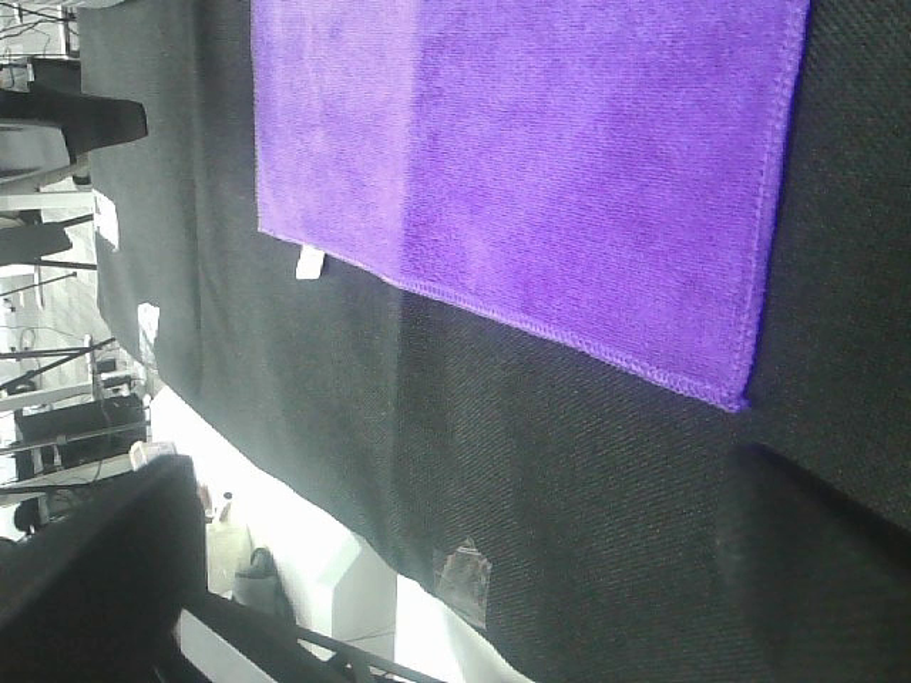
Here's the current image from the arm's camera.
Closer to the TCP: the towel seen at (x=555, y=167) or the tag seen at (x=311, y=259)?
(A) the towel (B) the tag
Answer: A
